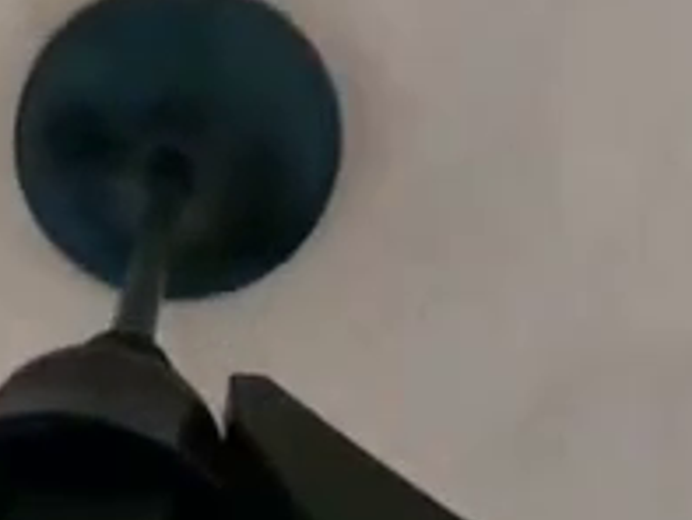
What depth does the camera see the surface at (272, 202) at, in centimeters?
23.4cm
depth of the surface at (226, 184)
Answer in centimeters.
23.2cm
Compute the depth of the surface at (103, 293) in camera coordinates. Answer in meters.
0.251m
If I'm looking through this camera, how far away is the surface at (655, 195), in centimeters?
25.4cm
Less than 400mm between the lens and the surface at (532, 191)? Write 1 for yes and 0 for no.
1
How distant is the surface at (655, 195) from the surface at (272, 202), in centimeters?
7.9cm
